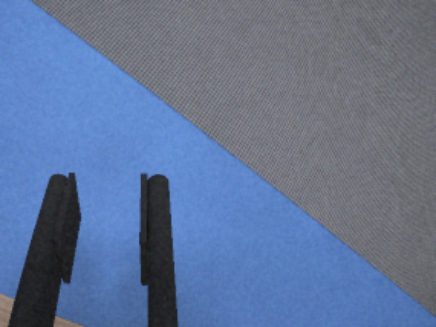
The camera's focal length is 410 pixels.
1. The point at (320, 245) is how far from the camera?
Looks like 27.6 centimeters.
2. Does the camera see the point at (46, 25) from a shorter distance than the point at (130, 15)?
yep
3. Which is the more distant of the point at (424, 274) and the point at (352, 300)?
Farther: the point at (424, 274)
4. If I drew a straight line from the point at (320, 245) to the point at (130, 15), how long would it be?
Around 88.9 centimeters, point to point.
5. If you stretched a string from the point at (352, 300) straight to the point at (247, 229), how long would it be?
About 10.6 centimeters apart.
